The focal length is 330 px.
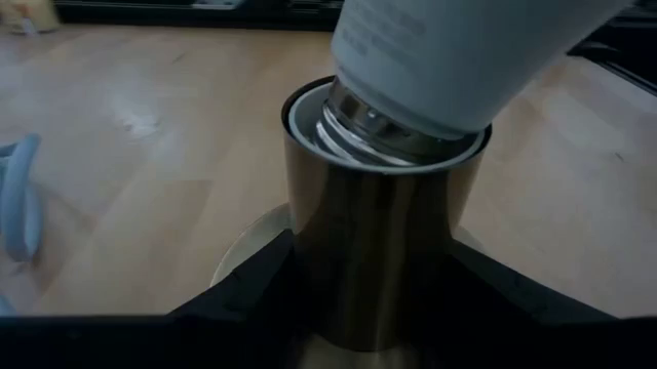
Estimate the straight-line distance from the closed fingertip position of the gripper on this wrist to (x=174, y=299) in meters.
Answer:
0.07

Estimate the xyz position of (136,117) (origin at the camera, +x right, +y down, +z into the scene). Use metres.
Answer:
(-0.127, -0.046, 0.215)

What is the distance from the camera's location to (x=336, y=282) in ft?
0.26

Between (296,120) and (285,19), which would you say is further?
(285,19)

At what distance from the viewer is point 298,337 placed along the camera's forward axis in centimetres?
9.7

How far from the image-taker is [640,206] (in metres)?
0.17

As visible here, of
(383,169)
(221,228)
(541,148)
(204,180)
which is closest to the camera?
(383,169)

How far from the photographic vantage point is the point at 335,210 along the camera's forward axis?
0.07 m

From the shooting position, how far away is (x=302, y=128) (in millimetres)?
68

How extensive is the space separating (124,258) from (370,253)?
110 mm

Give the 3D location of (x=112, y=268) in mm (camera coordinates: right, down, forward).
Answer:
(-84, 31, 127)

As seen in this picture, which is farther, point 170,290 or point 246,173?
point 246,173

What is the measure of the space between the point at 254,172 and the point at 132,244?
0.217 feet

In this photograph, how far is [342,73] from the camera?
0.06 meters

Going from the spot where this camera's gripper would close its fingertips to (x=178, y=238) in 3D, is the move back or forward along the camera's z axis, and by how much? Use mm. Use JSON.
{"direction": "forward", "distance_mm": 30}

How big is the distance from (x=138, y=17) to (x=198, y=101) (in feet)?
0.80

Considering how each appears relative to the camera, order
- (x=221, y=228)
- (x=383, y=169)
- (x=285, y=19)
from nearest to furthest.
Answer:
(x=383, y=169) → (x=221, y=228) → (x=285, y=19)

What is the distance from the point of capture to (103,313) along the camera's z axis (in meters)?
0.11

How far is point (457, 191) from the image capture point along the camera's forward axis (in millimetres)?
64

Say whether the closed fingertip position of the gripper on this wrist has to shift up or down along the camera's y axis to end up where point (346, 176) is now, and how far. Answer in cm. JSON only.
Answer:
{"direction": "up", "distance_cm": 2.1}

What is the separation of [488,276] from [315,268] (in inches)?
1.52

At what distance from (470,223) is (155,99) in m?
0.22

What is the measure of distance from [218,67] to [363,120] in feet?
0.87

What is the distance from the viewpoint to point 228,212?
0.503 ft

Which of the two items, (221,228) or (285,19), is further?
(285,19)

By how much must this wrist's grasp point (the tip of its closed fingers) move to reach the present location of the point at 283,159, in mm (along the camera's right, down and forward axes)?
(-37, -35, 79)

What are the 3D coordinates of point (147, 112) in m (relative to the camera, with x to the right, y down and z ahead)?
(-0.123, -0.050, 0.222)
